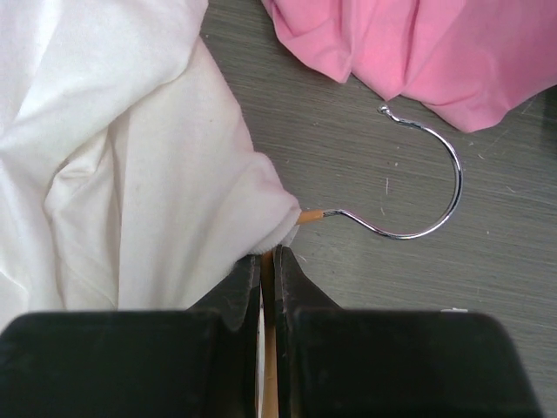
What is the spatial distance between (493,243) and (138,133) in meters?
0.37

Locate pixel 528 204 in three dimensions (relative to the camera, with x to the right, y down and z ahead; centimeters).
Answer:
(27.8, -0.9, 36.8)

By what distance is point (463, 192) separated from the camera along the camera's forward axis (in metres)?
0.36

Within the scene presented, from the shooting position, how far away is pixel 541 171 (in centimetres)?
37.0

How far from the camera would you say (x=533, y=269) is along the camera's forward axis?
0.37 metres

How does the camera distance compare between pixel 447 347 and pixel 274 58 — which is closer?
pixel 447 347

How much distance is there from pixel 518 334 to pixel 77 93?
1.483 ft

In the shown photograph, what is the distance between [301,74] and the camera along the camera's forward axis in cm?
34.5

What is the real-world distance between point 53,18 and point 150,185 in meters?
0.09

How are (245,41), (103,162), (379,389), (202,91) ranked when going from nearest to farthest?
1. (379,389)
2. (202,91)
3. (103,162)
4. (245,41)

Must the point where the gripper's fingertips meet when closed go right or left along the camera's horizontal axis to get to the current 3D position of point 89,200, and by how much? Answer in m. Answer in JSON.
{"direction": "left", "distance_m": 0.080}

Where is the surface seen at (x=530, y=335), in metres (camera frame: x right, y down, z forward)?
(0.279, 0.133, 0.368)

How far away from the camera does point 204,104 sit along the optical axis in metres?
0.13

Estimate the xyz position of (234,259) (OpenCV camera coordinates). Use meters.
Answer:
(-0.014, 0.017, 0.124)

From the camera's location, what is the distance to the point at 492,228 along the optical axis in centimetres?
36.4

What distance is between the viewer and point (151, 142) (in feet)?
0.45

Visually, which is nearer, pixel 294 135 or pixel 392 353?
pixel 392 353

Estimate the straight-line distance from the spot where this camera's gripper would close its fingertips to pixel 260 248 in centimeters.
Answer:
2.3

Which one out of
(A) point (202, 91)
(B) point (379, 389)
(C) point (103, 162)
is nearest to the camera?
(B) point (379, 389)

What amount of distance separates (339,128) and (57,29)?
259 mm

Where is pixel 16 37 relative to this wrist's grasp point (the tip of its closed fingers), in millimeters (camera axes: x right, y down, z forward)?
(-123, -103, 15)

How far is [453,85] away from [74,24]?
1.093 ft

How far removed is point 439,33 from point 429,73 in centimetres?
3.8

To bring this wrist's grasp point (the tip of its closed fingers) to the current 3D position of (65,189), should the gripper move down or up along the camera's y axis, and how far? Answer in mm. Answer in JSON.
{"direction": "up", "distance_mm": 28}

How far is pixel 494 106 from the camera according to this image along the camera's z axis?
34.7 cm

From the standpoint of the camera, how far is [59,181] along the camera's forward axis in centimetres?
15.4

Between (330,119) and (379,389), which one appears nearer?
(379,389)
